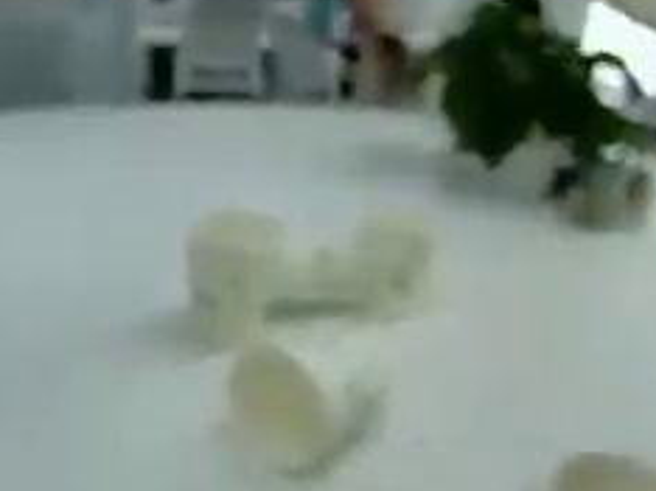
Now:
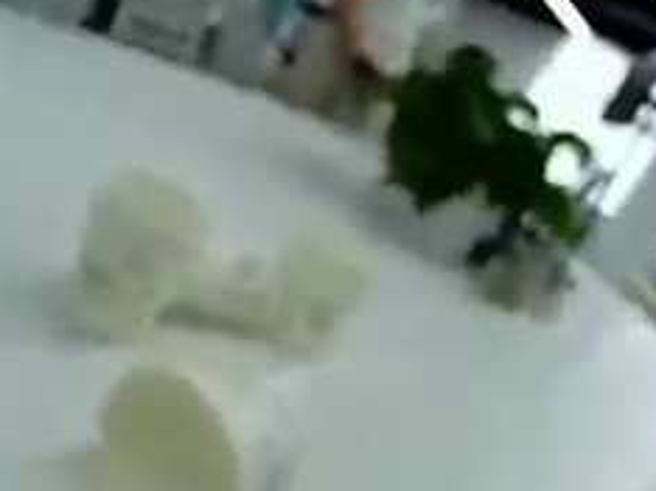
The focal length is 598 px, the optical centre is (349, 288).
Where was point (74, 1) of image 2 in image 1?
[128, 75]
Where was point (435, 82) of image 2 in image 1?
[466, 44]
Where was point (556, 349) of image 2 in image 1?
[645, 254]
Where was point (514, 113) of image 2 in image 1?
[548, 49]
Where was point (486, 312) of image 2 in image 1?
[570, 237]
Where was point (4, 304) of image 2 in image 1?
[137, 339]
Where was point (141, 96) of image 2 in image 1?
[212, 143]
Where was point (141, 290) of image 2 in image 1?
[239, 301]
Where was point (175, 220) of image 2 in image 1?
[249, 237]
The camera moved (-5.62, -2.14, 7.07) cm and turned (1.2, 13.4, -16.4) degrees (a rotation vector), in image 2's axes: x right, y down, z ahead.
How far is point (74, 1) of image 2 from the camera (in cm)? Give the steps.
In image 1: (128, 75)
Lens distortion: too large to triangulate
Depth: about 92.3 cm
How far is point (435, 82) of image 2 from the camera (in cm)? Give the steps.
In image 1: (466, 44)
Lens distortion: too large to triangulate
Depth: about 82.9 cm
